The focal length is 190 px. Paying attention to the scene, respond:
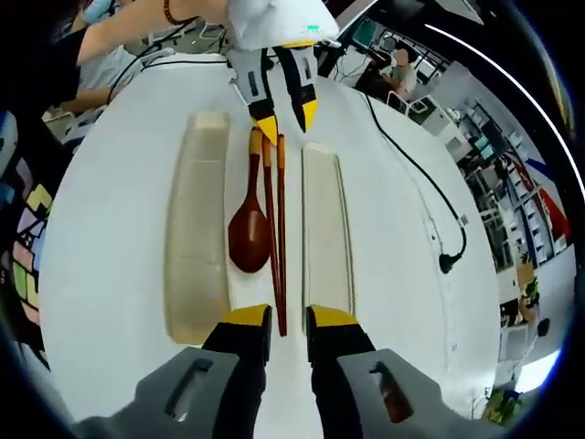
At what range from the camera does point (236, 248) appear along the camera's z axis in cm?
14.9

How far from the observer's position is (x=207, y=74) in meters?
0.279

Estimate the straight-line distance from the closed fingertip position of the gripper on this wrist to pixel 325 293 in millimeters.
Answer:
54

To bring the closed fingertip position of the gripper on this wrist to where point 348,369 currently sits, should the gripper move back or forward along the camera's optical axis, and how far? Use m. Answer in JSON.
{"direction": "back", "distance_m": 0.077}

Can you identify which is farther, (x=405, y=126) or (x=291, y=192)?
(x=405, y=126)

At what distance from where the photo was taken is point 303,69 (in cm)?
15.6

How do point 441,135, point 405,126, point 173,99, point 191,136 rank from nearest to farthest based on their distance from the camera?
point 191,136 → point 173,99 → point 405,126 → point 441,135

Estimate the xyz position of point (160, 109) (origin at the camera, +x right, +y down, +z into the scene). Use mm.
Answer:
(-193, -164, 205)

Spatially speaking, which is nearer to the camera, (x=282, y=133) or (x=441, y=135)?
(x=282, y=133)

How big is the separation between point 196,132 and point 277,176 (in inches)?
4.74

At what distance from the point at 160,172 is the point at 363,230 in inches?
9.58

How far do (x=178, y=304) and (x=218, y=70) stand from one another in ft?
1.370

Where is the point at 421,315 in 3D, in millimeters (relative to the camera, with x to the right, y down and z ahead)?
(185, 136, 199)

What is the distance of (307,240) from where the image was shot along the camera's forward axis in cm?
19.3

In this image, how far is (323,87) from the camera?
15.45 inches

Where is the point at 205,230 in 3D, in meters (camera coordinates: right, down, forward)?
(-0.076, 0.010, 0.162)

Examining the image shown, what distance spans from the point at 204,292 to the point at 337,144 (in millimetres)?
273

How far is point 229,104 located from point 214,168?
13.5cm

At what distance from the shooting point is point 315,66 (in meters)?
0.156

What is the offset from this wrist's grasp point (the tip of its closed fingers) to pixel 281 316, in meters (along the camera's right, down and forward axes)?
(-0.019, 0.027, 0.022)

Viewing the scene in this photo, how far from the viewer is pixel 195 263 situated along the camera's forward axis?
5.76 inches

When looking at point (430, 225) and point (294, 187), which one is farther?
point (430, 225)

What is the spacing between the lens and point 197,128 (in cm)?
20.8

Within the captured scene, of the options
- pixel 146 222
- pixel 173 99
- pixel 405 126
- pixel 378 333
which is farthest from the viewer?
pixel 405 126

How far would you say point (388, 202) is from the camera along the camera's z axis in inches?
10.56

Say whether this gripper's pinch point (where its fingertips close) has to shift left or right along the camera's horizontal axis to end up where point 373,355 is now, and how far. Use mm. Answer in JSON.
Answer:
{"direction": "right", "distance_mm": 21}

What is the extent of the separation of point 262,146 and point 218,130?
2.56 inches
